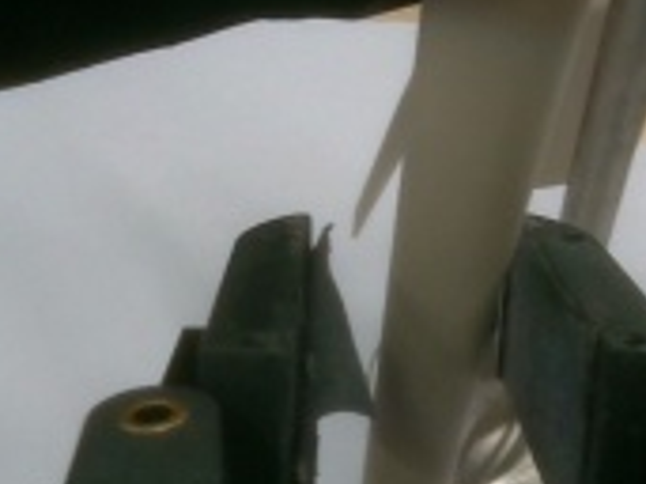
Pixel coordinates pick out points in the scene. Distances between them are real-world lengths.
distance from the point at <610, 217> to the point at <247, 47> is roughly 36.5 cm
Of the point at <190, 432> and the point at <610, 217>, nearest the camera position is the point at <190, 432>.
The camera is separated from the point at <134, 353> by 36.5 cm.
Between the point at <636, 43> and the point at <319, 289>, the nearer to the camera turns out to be the point at <319, 289>.
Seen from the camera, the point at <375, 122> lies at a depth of 51.8 cm.
